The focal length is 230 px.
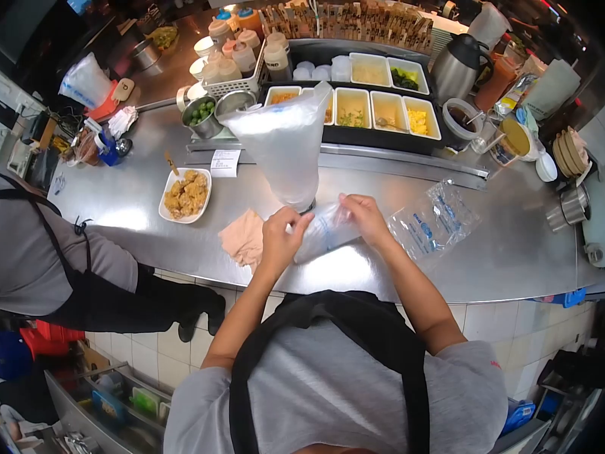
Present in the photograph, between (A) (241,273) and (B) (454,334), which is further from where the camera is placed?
(A) (241,273)

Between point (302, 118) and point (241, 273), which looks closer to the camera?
point (302, 118)

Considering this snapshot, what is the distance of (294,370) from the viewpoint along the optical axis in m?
0.229

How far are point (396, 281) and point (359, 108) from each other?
0.476m

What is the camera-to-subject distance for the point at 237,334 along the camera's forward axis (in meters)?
0.346

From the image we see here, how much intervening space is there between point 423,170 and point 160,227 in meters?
0.748

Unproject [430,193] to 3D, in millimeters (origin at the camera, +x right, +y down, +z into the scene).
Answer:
(327, -86, 523)

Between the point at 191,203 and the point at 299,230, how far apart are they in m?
0.337

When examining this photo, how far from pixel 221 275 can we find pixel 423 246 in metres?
0.494

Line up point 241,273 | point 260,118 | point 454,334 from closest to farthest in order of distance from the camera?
point 260,118, point 454,334, point 241,273

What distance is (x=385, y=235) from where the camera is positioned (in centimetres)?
39.5

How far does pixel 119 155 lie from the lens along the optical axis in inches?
26.10

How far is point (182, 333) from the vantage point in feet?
4.153

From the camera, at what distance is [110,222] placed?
596 millimetres

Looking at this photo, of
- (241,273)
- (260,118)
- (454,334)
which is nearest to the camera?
(260,118)

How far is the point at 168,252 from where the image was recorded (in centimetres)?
56.5

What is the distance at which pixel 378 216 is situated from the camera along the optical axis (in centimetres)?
39.6

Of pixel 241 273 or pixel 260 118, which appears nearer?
pixel 260 118

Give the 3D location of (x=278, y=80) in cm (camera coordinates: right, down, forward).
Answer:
(-5.9, -40.3, 54.6)

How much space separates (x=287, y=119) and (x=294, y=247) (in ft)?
0.673

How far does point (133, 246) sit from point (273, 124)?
1.980ft

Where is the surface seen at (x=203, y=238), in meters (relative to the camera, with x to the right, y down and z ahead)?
(-0.254, 0.028, 0.557)

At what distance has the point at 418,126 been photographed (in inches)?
21.14
